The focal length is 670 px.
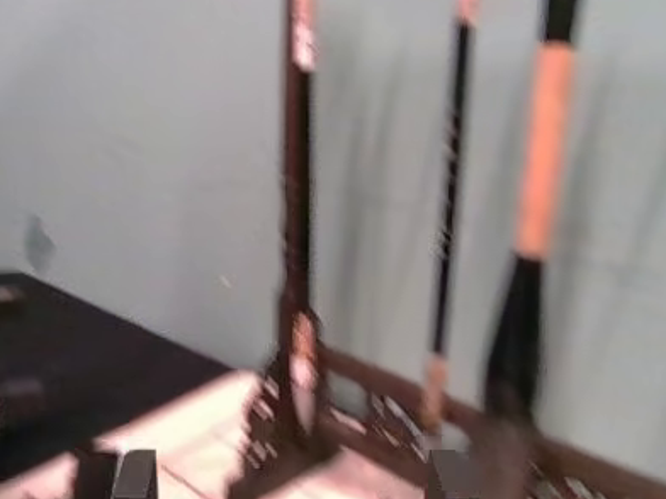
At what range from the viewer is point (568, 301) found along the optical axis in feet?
1.35

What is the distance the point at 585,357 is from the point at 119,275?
0.48 metres

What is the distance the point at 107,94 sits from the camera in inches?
25.16

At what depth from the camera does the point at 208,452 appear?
18.88 inches

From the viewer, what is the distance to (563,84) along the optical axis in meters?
0.27

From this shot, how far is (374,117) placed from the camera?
1.530ft

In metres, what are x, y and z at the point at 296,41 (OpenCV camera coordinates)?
(-0.019, -0.104, 0.334)

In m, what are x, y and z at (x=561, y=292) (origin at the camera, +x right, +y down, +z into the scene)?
(0.135, 0.026, 0.413)

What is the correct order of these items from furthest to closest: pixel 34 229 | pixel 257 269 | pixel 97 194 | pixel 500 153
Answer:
pixel 34 229, pixel 97 194, pixel 257 269, pixel 500 153

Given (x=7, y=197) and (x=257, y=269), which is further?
(x=7, y=197)

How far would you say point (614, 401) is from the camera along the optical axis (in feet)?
1.34

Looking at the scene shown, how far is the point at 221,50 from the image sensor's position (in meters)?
0.54

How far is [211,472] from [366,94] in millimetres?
283

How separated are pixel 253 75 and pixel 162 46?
4.37 inches

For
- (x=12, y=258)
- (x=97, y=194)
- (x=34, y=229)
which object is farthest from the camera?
(x=12, y=258)

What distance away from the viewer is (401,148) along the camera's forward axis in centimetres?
45.9

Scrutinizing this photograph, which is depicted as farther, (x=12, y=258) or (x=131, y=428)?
(x=12, y=258)

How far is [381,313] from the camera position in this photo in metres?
0.50

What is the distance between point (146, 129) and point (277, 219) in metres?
0.17

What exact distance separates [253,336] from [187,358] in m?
0.08

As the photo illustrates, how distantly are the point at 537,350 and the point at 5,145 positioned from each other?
70.8 centimetres

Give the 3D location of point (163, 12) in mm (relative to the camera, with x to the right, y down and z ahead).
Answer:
(-146, -205, 568)

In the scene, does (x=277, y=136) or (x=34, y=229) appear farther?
(x=34, y=229)
